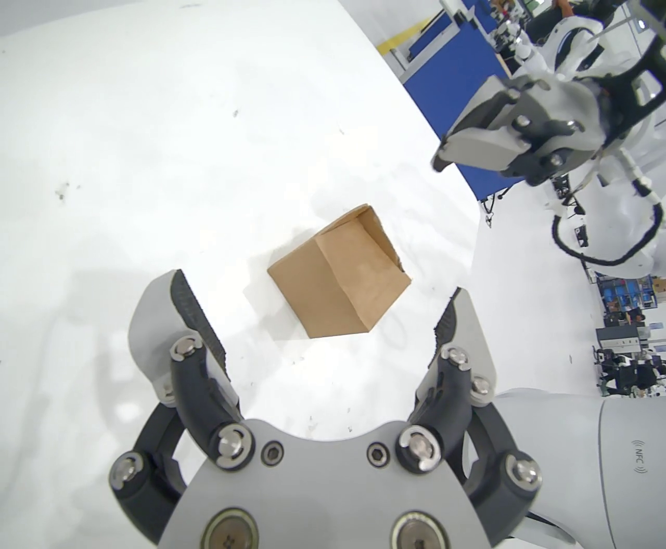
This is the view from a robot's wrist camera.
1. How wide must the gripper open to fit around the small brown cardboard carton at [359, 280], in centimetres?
around 10.8 centimetres
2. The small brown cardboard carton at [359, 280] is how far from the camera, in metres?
around 0.196 metres
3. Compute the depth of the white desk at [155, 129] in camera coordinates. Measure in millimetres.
around 204 millimetres
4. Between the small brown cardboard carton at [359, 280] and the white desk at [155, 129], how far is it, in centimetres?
around 21.5 centimetres
